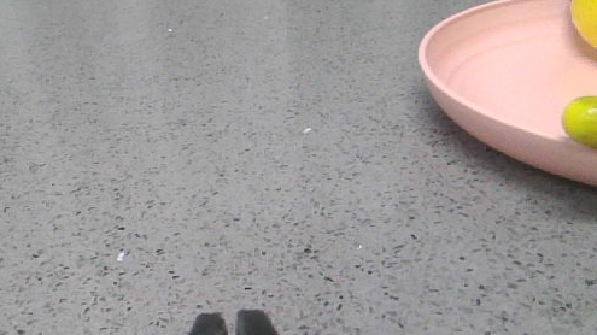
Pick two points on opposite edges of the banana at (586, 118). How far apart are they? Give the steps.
Actual size: about 1.5 cm
Endpoints: (586, 97), (586, 145)
Apparent size = 145 - 97 = 48 px
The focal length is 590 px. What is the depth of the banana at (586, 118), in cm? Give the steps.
Distance = focal length * actual size / apparent size = 590 * 1.5 / 48 = 18.4 cm
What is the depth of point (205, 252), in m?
0.22
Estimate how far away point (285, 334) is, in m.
0.18
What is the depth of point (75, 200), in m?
0.26
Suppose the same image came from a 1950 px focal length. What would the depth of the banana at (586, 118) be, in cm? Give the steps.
Distance = focal length * actual size / apparent size = 1950 * 1.5 / 48 = 60.9 cm
